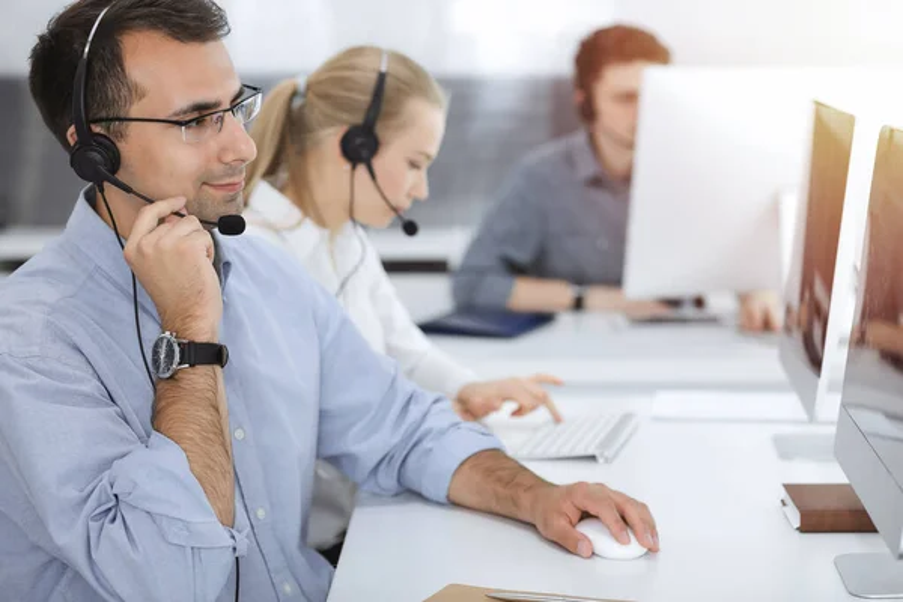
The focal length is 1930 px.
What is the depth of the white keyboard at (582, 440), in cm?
232.4
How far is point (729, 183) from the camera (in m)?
2.695
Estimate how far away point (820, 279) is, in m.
2.179
